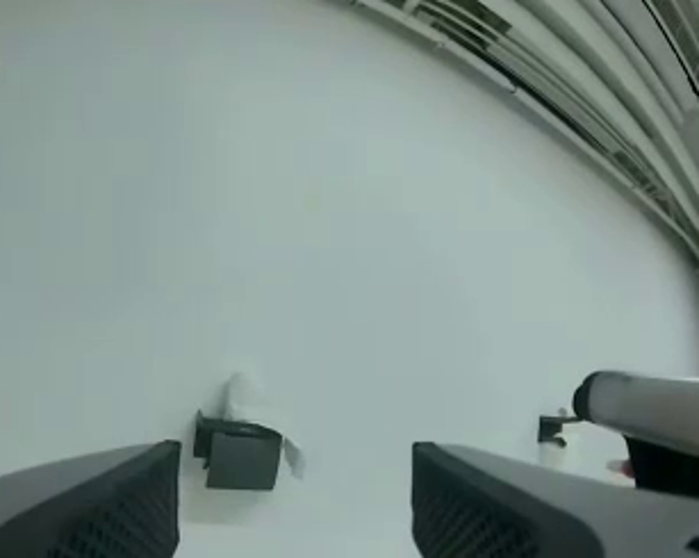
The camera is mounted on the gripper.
What distance is the distant holder at (242, 456) from the camera at? Use m.

0.543 meters

Can you tell how far the spot at pixel (187, 292) is from the camera? Use m.

0.640 meters

What depth would a depth sensor at the camera report for the spot at pixel (445, 258)? Use m.

1.016 meters

what is distance of the spot at pixel (171, 265) to the camera
Use m.

0.633 meters

Checking: how far is the spot at pixel (565, 347) from my camera right now? Use m.

1.280 meters

Distance from camera to the spot at pixel (335, 297): does it exceed 0.6 meters?

yes

